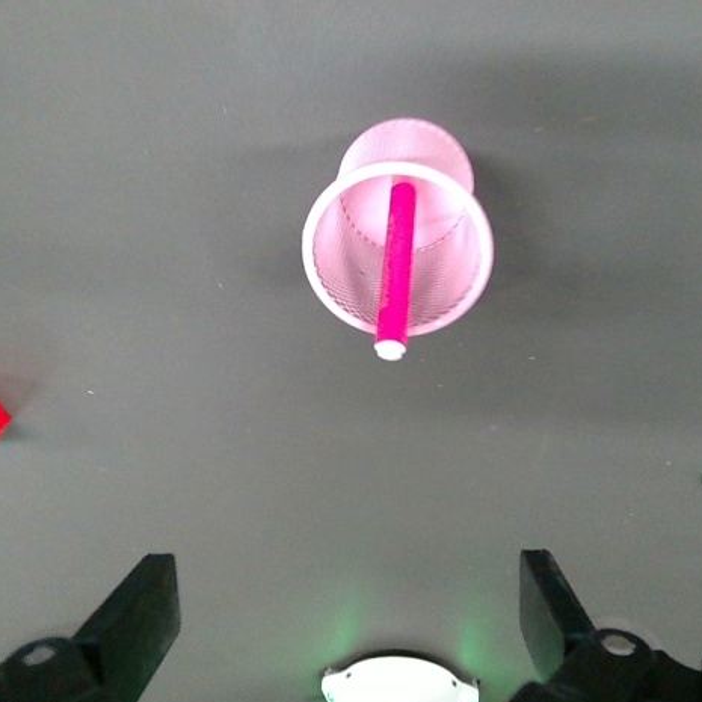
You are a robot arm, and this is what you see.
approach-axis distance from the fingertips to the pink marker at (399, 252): 5.6 in
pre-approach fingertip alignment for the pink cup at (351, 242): Left by 0.5 in, up by 4.8 in
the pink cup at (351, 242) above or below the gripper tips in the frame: Above
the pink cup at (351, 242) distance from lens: 13.9 in
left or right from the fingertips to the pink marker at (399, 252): Right
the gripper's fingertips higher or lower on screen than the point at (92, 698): Higher
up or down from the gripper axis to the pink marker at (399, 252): Up
